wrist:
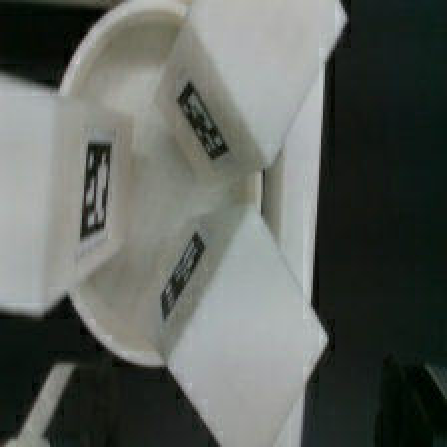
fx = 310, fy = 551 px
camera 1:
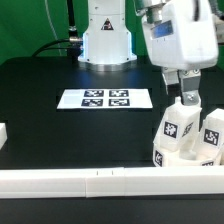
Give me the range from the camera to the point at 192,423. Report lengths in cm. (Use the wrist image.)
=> 19.9 cm
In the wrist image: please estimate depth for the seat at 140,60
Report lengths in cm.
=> 15.9 cm
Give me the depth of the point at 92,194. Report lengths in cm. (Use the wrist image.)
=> 11.0 cm
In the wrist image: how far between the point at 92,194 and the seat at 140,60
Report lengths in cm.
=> 6.4 cm
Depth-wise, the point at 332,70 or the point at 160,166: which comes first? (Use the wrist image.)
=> the point at 160,166
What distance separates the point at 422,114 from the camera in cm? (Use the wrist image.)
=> 20.8 cm
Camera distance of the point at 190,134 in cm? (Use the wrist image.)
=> 13.2 cm
